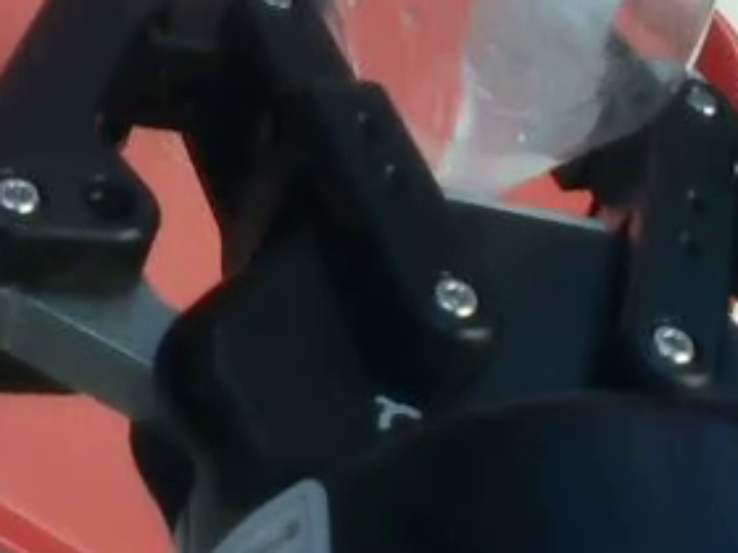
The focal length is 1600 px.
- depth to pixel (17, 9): 15.9in
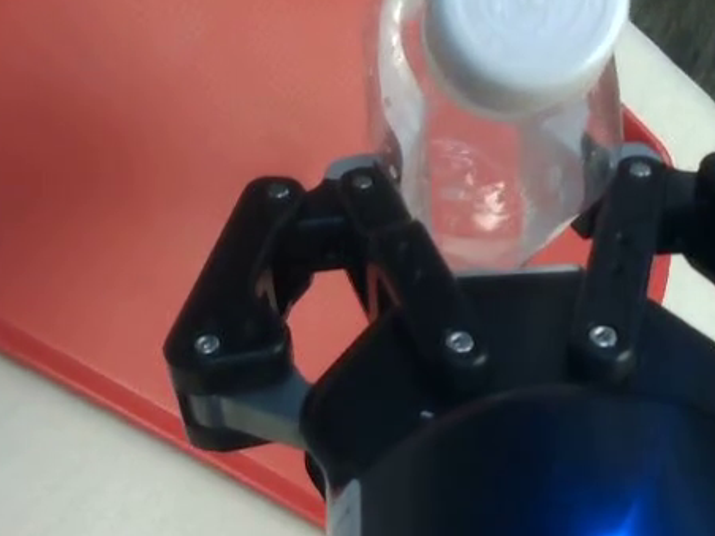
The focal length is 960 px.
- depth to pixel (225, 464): 15.8in
